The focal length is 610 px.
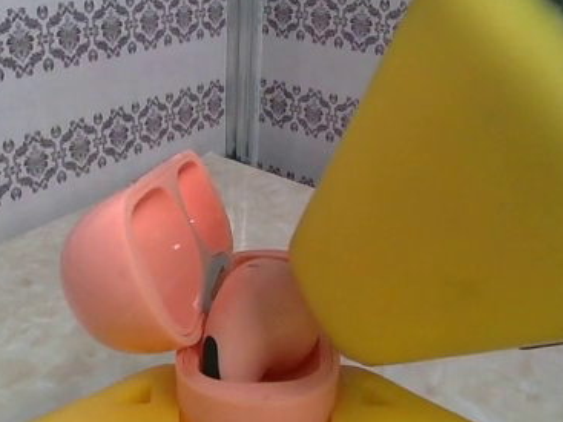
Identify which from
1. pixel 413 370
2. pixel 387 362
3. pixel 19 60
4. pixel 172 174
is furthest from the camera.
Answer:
pixel 19 60

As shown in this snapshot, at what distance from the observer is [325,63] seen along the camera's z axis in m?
0.81

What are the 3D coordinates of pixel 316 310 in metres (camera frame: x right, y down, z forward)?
(0.004, 0.011, 0.066)

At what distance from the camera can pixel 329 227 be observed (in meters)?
0.06

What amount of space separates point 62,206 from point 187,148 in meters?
0.22

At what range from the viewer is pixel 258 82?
885 mm

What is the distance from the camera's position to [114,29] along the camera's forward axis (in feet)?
2.27

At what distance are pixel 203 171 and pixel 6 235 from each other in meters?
0.61

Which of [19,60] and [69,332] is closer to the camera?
[69,332]

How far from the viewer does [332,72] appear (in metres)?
0.81

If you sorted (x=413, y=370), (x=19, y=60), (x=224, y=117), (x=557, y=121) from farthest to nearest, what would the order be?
1. (x=224, y=117)
2. (x=19, y=60)
3. (x=413, y=370)
4. (x=557, y=121)

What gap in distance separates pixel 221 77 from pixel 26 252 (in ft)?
1.28

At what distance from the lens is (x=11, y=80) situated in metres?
0.60

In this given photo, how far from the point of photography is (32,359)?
482mm

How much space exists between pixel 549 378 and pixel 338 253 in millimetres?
507

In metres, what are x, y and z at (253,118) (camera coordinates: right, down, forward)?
(-0.042, -0.140, 0.909)

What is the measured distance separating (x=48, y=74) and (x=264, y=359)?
63.5cm

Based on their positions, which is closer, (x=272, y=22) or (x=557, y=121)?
(x=557, y=121)

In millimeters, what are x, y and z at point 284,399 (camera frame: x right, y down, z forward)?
(0, 21, 69)

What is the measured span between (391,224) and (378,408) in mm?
32

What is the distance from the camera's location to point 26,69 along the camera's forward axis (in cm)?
61.4

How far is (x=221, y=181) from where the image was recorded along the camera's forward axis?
801 millimetres
